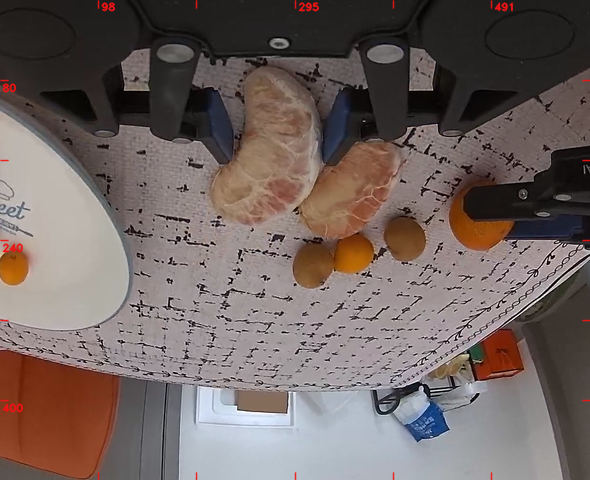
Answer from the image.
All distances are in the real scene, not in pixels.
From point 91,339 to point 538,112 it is 41cm.
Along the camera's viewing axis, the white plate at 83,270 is 21cm out.
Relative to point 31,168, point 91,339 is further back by 15cm.
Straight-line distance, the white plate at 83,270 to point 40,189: 6cm.
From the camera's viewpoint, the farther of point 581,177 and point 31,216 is point 31,216.
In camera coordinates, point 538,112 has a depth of 16cm.
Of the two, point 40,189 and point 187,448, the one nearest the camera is point 40,189.
